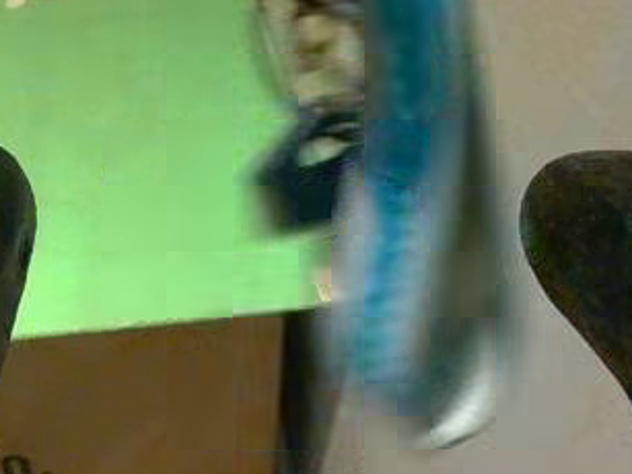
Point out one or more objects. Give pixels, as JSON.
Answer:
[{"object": "keys", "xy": [398, 110]}]

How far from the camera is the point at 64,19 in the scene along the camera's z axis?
2.579 feet

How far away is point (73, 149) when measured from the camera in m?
0.622

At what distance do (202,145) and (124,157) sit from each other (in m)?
0.061

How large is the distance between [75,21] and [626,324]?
78.1 cm

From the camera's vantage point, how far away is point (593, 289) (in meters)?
0.093

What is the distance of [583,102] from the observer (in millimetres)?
268

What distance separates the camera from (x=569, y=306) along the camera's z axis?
10.0 centimetres

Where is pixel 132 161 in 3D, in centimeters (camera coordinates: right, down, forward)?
(-13.8, -5.6, 61.7)

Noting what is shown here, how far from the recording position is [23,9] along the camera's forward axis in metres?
0.797

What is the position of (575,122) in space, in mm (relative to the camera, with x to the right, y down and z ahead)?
(82, -37, 273)

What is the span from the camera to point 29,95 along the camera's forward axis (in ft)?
2.225

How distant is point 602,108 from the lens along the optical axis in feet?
0.851
